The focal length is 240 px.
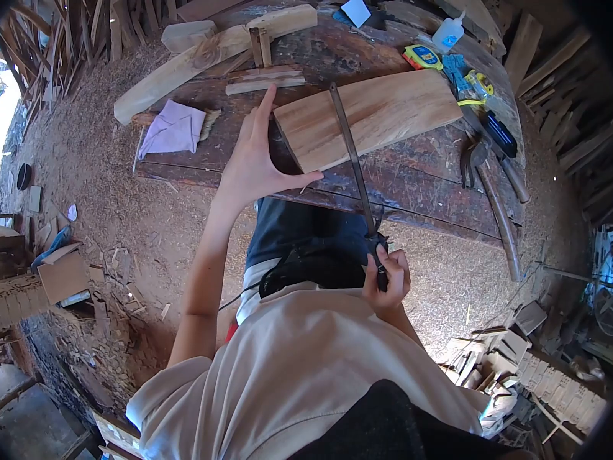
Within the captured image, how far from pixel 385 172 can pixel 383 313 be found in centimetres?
22.0

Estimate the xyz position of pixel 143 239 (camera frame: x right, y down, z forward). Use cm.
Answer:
(-93.8, 5.3, 111.9)

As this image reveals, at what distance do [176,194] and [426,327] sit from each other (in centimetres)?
172.9

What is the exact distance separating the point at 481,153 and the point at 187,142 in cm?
48.9

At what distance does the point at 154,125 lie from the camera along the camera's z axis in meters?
0.283

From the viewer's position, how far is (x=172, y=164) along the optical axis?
0.311 m

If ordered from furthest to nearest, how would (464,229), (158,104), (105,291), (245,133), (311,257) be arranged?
(105,291), (311,257), (464,229), (158,104), (245,133)

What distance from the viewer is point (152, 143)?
28.4 centimetres

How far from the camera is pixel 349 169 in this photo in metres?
0.337

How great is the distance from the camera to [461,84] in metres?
0.348

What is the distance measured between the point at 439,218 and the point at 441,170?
0.083 meters

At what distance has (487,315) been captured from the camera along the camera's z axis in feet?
4.458

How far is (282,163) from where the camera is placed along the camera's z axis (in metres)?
0.328

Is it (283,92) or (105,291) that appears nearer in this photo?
(283,92)

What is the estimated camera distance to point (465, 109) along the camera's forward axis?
1.149 feet

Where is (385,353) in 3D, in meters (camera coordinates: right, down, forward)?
(0.100, 0.151, 0.250)

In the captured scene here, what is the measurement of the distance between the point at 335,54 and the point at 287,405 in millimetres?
503

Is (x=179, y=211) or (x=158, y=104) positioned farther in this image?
(x=179, y=211)

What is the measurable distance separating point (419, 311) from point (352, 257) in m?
1.117

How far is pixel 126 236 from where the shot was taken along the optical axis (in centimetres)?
109.3

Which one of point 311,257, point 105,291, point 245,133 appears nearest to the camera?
point 245,133

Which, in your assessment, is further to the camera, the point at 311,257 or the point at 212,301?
the point at 311,257

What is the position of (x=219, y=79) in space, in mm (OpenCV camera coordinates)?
(-140, -251, 310)
